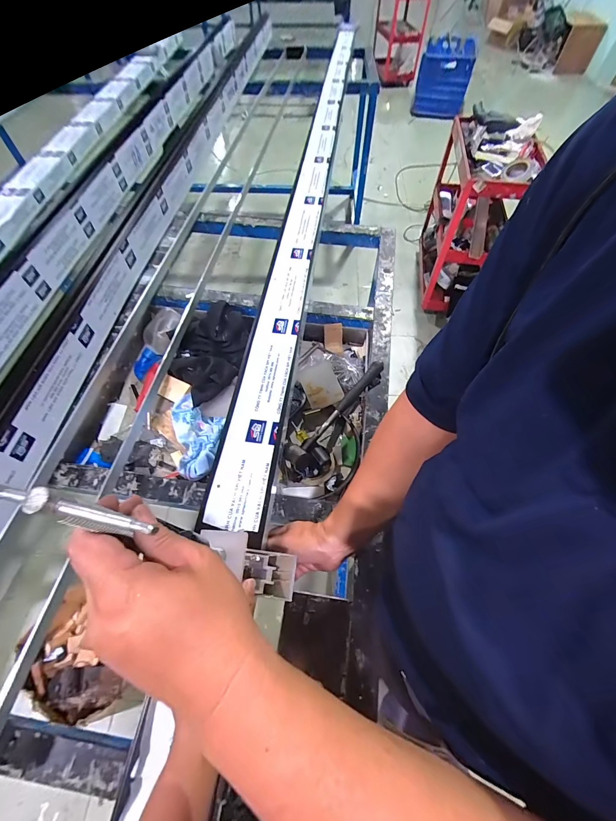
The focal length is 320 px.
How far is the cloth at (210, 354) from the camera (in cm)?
75.5
